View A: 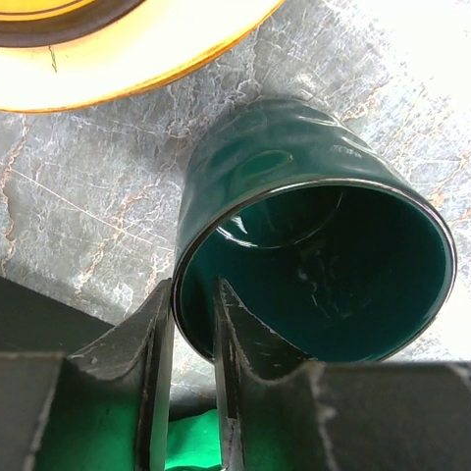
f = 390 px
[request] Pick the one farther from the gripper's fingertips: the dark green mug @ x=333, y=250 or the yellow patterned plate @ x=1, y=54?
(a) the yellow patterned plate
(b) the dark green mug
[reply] (a)
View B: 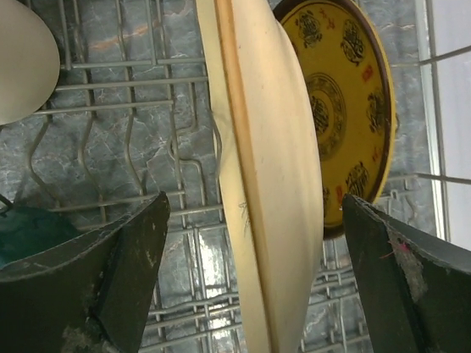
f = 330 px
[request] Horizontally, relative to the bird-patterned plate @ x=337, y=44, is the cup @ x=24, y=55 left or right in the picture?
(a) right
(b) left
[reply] (b)
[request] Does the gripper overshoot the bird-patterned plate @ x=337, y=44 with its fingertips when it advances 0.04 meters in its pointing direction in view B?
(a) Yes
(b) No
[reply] (b)
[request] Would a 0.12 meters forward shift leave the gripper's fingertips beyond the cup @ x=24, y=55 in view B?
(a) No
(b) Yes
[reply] (b)
